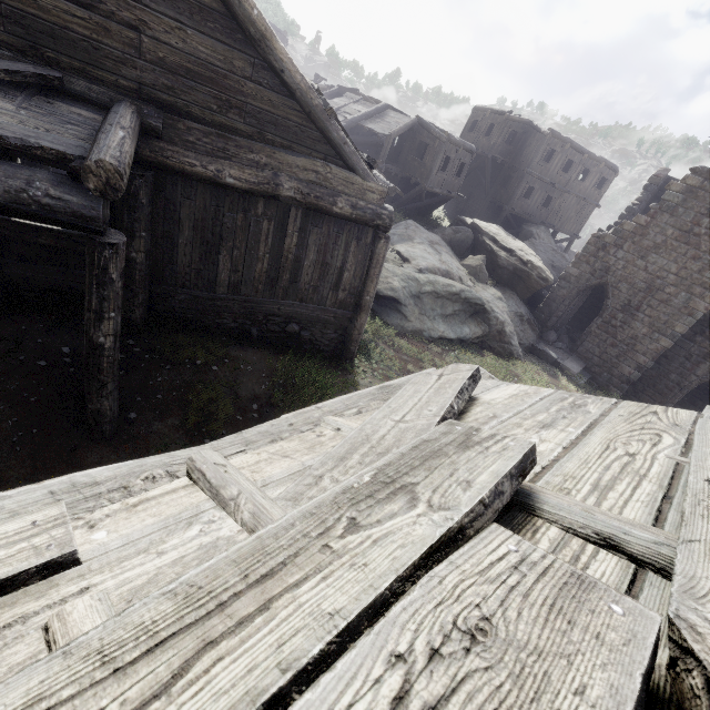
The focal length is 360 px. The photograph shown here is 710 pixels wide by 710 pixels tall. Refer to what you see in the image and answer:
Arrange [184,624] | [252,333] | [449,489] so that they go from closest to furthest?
[184,624] < [449,489] < [252,333]

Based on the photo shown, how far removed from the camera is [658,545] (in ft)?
3.90

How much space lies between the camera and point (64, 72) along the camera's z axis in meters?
4.95

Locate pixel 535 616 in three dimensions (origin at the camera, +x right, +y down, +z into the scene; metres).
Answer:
(0.43, 0.63, 0.86)

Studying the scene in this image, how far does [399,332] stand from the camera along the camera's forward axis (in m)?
13.4

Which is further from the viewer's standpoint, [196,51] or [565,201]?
[565,201]

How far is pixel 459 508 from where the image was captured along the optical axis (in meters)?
1.15

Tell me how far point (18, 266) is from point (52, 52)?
127 inches

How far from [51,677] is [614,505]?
188cm

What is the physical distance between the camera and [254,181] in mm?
6309

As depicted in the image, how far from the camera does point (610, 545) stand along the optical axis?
124 cm

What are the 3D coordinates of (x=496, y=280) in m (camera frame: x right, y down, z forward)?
(8.16, -4.32, 20.48)

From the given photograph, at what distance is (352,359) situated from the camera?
947cm

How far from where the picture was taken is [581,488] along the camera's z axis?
1596 mm

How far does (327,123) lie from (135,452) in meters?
6.49

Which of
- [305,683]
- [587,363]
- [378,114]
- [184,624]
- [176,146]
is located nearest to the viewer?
[305,683]

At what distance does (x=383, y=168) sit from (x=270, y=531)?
77.6ft

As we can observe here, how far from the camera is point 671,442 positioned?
2.01m

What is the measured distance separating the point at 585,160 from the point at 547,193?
3.64m

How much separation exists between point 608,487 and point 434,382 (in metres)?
1.34

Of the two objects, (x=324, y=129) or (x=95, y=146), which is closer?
(x=95, y=146)

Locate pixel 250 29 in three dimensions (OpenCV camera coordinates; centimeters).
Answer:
(-151, -469, 511)

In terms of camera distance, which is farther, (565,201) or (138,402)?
(565,201)
